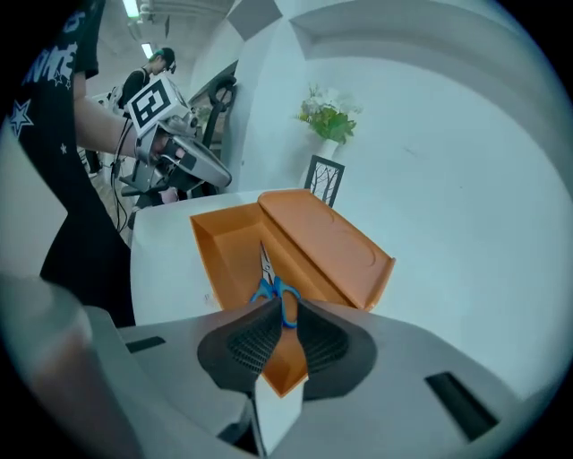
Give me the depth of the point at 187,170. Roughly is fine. About 12 cm.
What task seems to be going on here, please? Apparently picking up or putting away scissors.
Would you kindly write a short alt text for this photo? A wrist or hand-held camera view of gripper jaws near blue-handled scissors in an open orange box on a white table.
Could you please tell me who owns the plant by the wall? I'm sorry, but the photo doesn't show who owns the plant.
